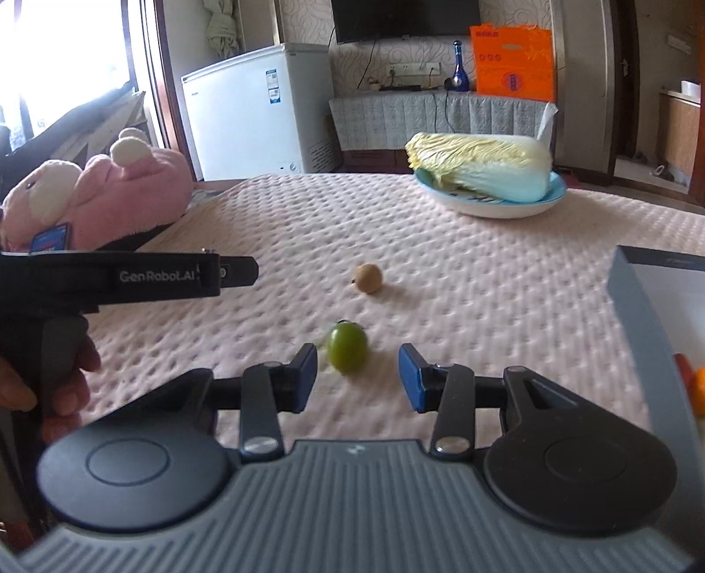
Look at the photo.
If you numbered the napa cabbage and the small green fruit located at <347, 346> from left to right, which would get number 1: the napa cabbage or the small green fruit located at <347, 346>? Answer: The small green fruit
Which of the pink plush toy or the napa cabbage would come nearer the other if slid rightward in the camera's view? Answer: The pink plush toy
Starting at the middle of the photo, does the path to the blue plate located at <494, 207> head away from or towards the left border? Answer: Away from
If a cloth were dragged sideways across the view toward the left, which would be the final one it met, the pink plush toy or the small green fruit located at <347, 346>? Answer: The pink plush toy
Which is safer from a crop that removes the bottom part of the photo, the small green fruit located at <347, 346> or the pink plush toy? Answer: The pink plush toy
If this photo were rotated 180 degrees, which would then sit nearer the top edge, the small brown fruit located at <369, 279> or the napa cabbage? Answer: The small brown fruit
